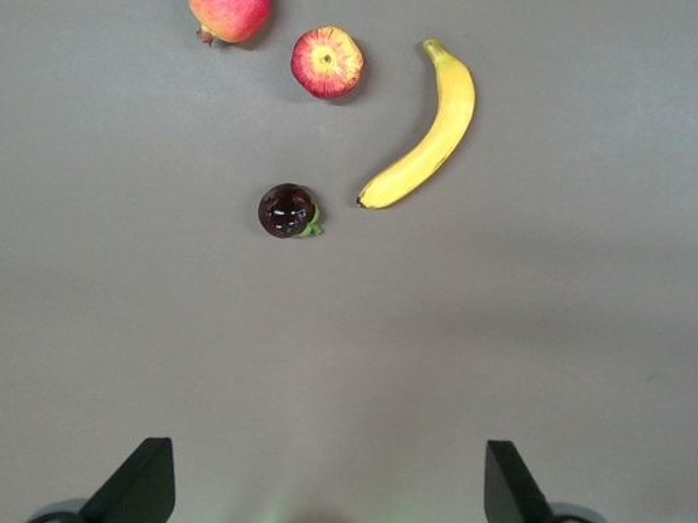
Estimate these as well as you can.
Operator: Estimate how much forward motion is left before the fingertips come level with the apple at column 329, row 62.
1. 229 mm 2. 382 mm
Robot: 2
